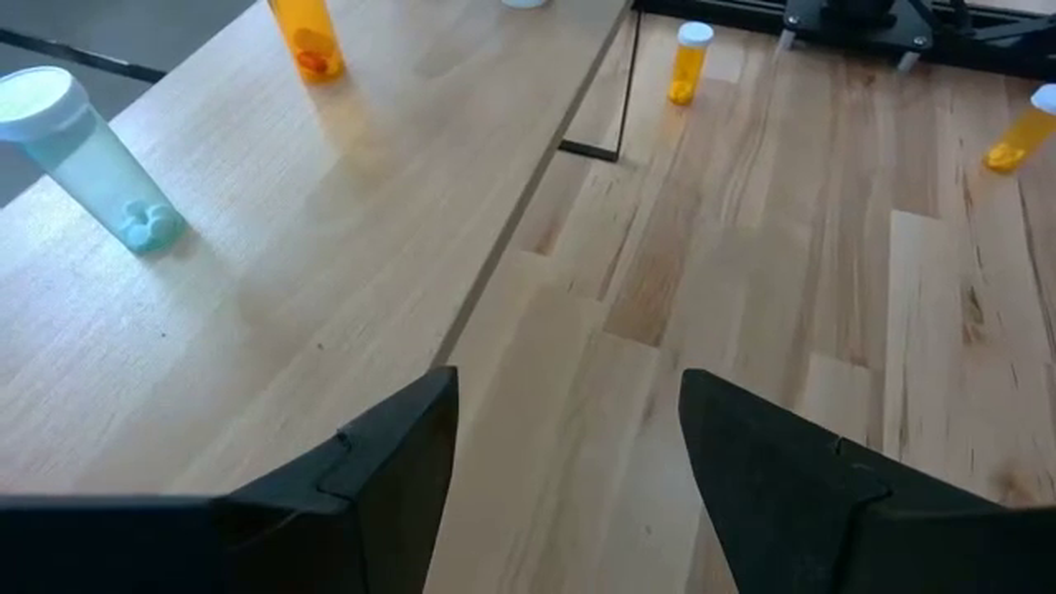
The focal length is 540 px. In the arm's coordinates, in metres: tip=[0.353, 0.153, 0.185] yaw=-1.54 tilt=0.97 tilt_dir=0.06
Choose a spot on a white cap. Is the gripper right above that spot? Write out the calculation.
White cap: at (42, 91)
Spot straight below the gripper: (569, 564)
Gap right in the picture: about -0.154 m
Gap up in the picture: about 0.093 m
Picture right, in the arm's axes = (cos(yaw), sin(yaw)) = (cos(-1.54), sin(-1.54)) = (0.031, -1.000)
Picture up, in the arm's axes = (-sin(yaw), cos(yaw)) = (1.000, 0.031)
Move = gap right * picture right + gap up * picture up = -0.154 * (0.031, -1.000) + 0.093 * (1.000, 0.031) = (0.088, 0.157) m
Goal = tip + move = (0.353, 0.153) + (0.088, 0.157) = (0.441, 0.310) m
Distance to move = sqrt(0.088^2 + 0.157^2) = 0.180 m
Lined up (within 0.02 m)? 0.180 >= 0.02, so no
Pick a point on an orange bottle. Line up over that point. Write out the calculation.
Orange bottle: at (309, 48)
Spot straight below the gripper: (569, 564)
Gap right in the picture: about -0.114 m
Gap up in the picture: about 0.190 m
Picture right, in the arm's axes = (cos(yaw), sin(yaw)) = (cos(-1.54), sin(-1.54)) = (0.031, -1.000)
Picture up, in the arm's axes = (-sin(yaw), cos(yaw)) = (1.000, 0.031)
Move = gap right * picture right + gap up * picture up = -0.114 * (0.031, -1.000) + 0.190 * (1.000, 0.031) = (0.186, 0.120) m
Goal = tip + move = (0.353, 0.153) + (0.186, 0.120) = (0.539, 0.273) m
Distance to move = sqrt(0.186^2 + 0.120^2) = 0.221 m
Lined up before the move (within 0.02 m)? 0.221 >= 0.02, so no
